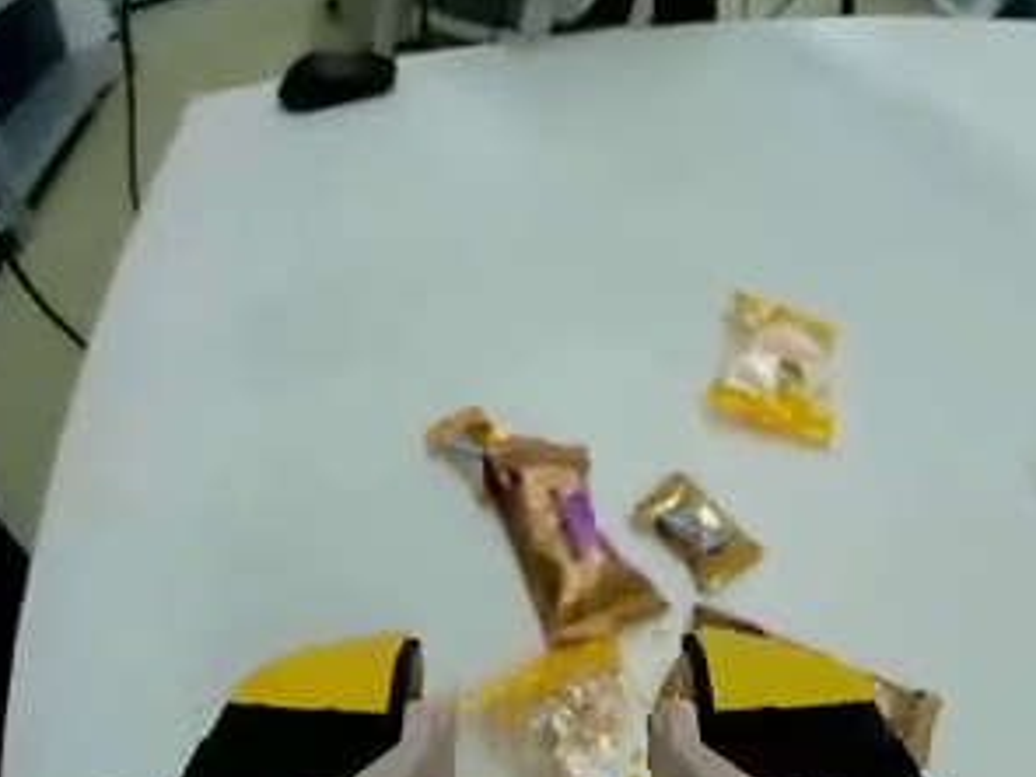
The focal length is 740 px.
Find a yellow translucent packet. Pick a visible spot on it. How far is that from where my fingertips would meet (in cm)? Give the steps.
Where the fingertips would meet: pixel (612, 594), depth ≈ 12.8 cm
Yellow translucent packet: pixel (775, 379), depth ≈ 28.5 cm
Ahead = object depth − fingertip depth = 28.5 − 12.8 = 15.7 cm
Right of the fingertips ≈ 7.8 cm
Down from the fingertips ≈ -2.1 cm
Distance = √(ahead² + right² + down²) = √(15.7² + 7.8² + (-2.1)²) = 17.7 cm
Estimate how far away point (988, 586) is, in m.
0.216
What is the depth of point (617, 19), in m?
1.657
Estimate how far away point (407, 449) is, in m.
0.282
